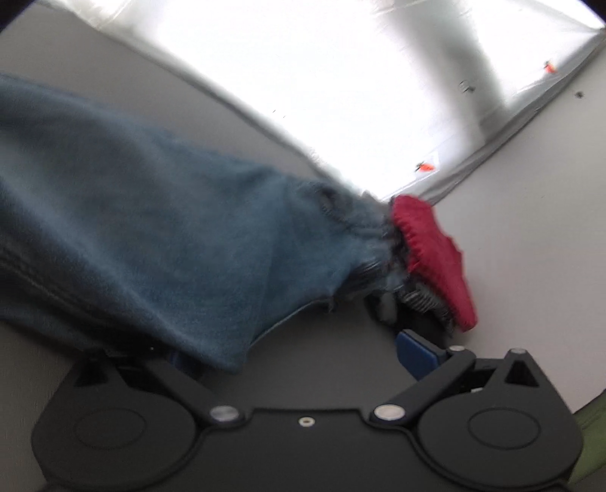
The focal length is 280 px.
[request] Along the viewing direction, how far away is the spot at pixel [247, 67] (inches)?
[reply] ~17.7 in.
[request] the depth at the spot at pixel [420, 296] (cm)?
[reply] ~38.7 cm.
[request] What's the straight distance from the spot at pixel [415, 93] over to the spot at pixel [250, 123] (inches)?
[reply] ~15.1 in.
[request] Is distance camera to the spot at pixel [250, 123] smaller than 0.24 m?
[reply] No.
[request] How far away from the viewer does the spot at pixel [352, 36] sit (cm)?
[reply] ~40.9 cm.
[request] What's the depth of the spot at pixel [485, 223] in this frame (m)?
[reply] ~0.629 m.
